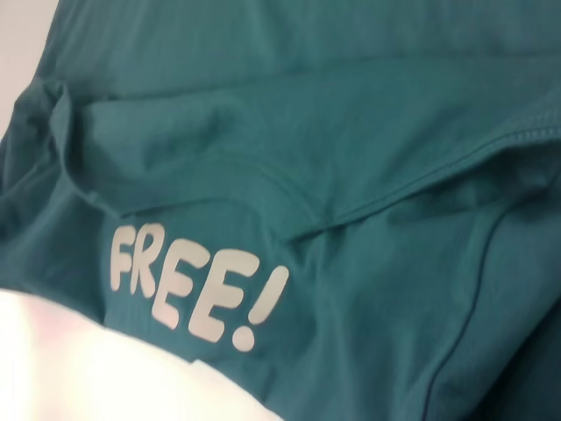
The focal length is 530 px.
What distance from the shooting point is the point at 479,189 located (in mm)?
230

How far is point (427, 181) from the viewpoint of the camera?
0.240 meters

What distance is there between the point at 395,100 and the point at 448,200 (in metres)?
0.057

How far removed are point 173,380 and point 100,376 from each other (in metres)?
0.087

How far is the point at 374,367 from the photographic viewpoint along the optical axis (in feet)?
0.786

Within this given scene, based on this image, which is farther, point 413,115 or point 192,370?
point 192,370

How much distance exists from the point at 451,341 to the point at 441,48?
133mm

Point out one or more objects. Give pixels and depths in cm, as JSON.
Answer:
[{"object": "shirt", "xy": [351, 132], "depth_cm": 27.4}]

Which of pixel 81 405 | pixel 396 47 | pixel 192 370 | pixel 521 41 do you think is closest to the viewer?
pixel 521 41

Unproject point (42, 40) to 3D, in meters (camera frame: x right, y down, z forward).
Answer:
(-0.254, -0.179, 0.560)

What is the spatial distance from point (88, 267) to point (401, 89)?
0.280 m

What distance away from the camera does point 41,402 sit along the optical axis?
1.488ft

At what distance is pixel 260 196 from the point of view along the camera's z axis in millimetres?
303

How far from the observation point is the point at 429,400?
221 millimetres

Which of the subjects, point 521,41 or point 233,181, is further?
point 233,181

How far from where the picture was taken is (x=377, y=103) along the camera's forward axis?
0.266 m

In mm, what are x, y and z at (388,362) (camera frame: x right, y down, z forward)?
(46, 67, 237)

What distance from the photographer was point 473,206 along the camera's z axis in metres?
0.230
